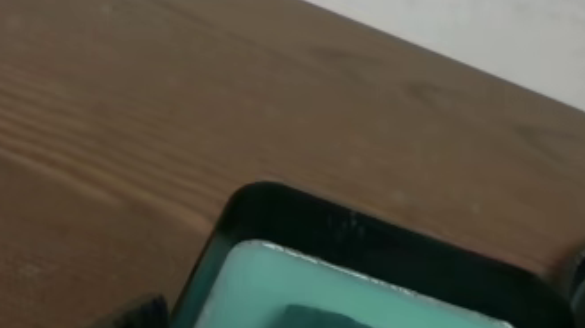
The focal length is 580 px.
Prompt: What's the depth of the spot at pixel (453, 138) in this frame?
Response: 471 millimetres

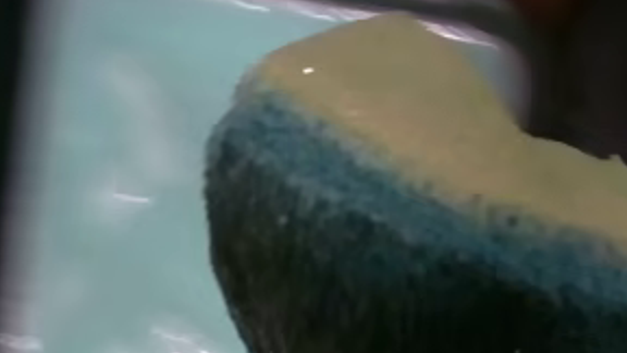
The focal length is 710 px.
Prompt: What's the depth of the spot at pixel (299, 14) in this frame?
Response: 253 millimetres

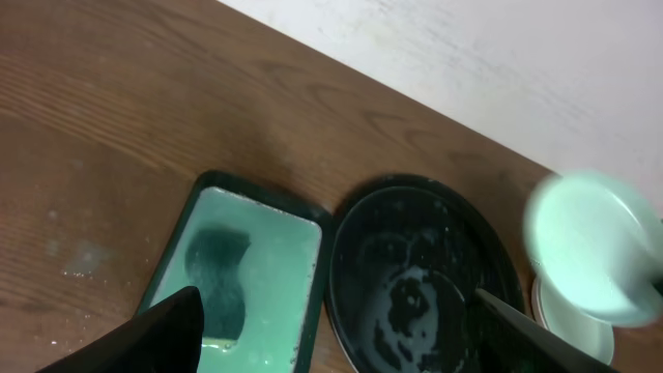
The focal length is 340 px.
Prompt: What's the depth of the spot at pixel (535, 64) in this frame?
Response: 589 millimetres

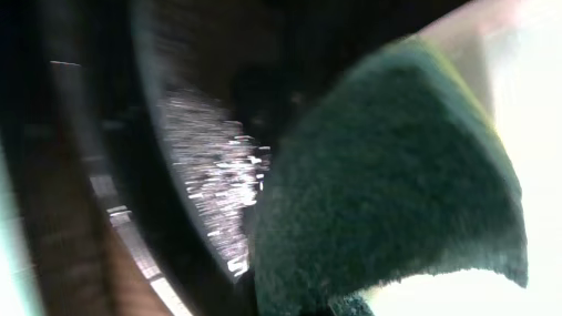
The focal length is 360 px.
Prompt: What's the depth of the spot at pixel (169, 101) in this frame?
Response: 103 millimetres

